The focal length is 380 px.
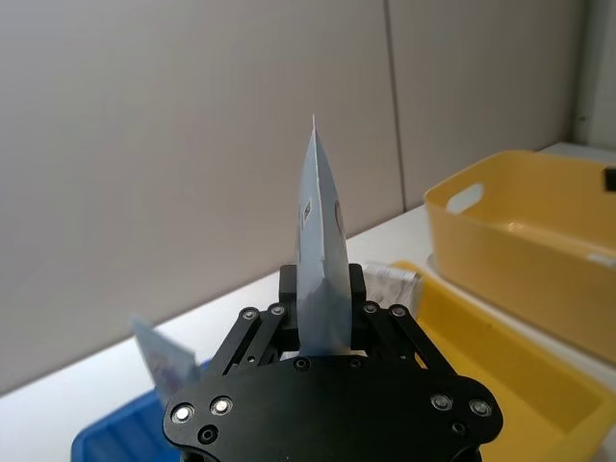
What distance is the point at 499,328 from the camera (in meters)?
0.345

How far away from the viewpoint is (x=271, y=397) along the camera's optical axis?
0.109m

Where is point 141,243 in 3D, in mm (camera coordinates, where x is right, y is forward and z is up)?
(-213, 488, -16)

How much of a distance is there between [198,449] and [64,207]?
1.379ft

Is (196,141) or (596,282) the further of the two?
(196,141)

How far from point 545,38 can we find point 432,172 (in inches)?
13.95

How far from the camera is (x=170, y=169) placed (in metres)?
0.477

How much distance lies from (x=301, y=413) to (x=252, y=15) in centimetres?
48.3

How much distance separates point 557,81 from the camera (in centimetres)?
82.6

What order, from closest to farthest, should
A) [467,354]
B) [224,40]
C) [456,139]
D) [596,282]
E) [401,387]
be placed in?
[401,387]
[596,282]
[467,354]
[224,40]
[456,139]

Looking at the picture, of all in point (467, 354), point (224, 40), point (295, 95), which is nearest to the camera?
point (467, 354)

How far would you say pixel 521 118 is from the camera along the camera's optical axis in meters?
0.814

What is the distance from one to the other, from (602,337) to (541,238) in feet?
0.730

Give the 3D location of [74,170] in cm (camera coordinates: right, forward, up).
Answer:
(-25.9, 41.8, 6.8)

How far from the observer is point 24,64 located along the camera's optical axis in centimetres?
36.4

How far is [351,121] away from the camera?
600 mm

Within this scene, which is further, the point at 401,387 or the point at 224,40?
the point at 224,40

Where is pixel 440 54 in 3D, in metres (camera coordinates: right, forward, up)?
(0.225, 0.633, 0.299)

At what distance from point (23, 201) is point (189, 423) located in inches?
16.29

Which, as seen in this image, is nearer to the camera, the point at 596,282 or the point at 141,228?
the point at 596,282

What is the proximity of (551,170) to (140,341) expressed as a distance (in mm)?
537

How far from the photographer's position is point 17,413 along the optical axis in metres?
0.439

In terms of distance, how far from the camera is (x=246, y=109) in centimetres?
50.3
